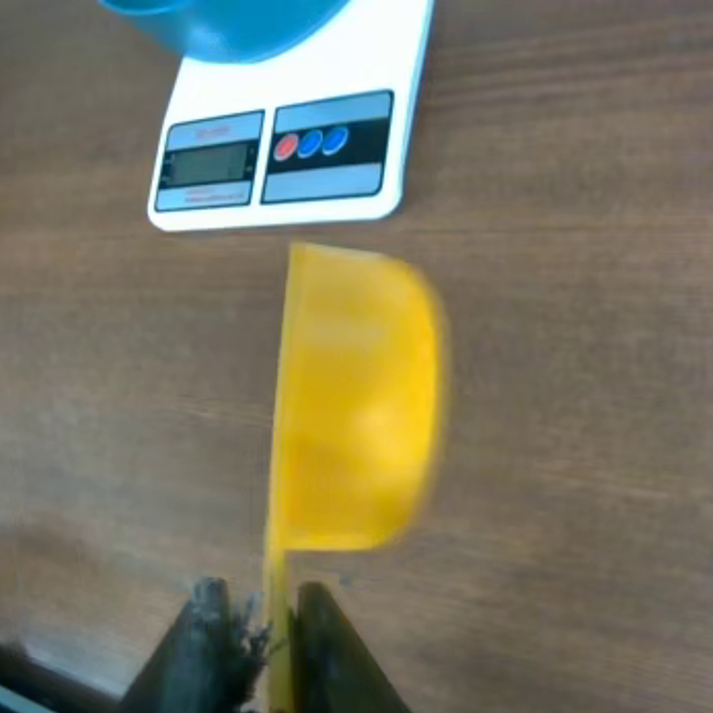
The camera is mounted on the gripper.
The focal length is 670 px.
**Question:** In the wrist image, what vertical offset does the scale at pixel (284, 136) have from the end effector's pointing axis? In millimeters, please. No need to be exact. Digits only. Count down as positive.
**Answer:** -36

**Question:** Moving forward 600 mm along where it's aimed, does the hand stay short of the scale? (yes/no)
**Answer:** No

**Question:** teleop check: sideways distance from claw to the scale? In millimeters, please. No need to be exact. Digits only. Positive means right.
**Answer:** 7

